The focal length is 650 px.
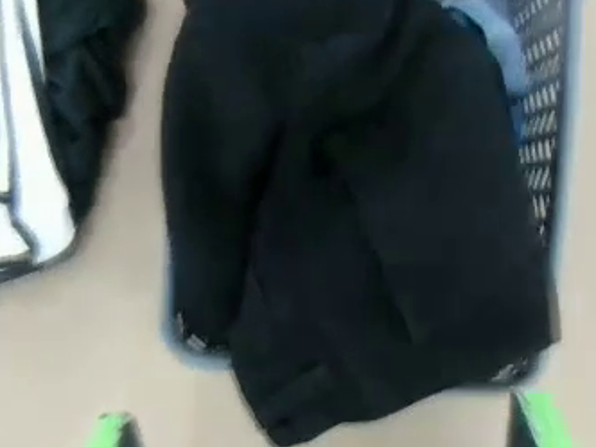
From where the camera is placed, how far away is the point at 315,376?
0.972 ft

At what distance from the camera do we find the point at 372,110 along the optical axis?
306mm

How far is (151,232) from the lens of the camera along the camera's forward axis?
49.3 centimetres

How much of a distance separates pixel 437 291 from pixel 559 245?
101 millimetres

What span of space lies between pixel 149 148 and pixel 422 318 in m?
0.276

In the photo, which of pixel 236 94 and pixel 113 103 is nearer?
pixel 236 94

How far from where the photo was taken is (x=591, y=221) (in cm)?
47.3

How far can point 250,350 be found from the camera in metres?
0.316

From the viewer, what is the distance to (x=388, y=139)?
0.302 meters

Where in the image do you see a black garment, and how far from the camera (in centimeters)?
[358, 200], 29.7 centimeters

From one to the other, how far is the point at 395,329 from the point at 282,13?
0.157 metres

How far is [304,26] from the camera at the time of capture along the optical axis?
11.41 inches

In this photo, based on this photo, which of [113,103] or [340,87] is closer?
[340,87]

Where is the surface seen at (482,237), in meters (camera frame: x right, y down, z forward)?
(0.089, 0.007, 0.307)

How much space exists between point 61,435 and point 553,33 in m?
0.476

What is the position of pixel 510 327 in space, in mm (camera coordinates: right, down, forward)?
(107, 53, 317)

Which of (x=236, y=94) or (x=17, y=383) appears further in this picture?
(x=17, y=383)

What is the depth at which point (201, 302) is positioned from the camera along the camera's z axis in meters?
0.355
